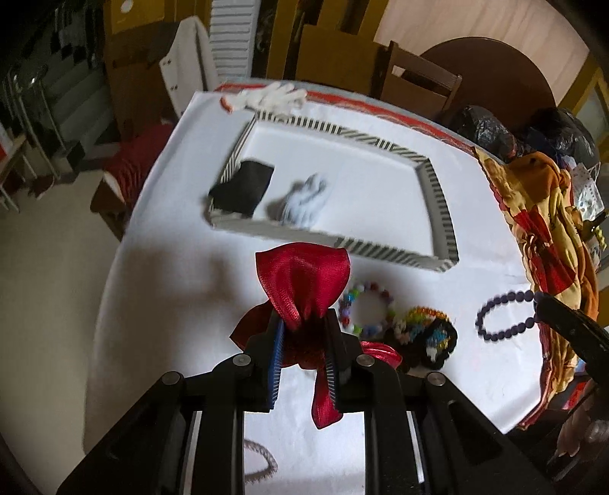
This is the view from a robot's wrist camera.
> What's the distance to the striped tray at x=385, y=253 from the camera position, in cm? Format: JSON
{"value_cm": 27.3}
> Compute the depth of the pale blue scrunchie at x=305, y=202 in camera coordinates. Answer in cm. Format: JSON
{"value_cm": 24.8}
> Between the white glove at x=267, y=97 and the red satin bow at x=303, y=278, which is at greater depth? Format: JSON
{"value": "white glove"}
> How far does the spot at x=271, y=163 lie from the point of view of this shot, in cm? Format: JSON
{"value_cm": 33.2}
